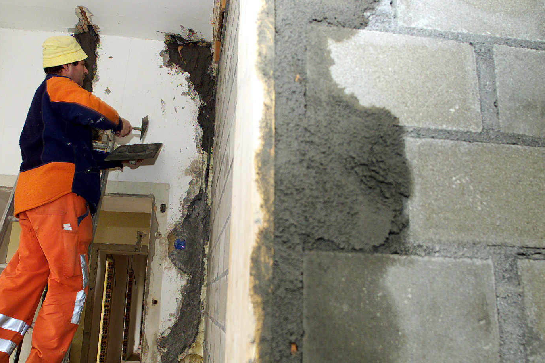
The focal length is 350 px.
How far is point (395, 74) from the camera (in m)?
0.736
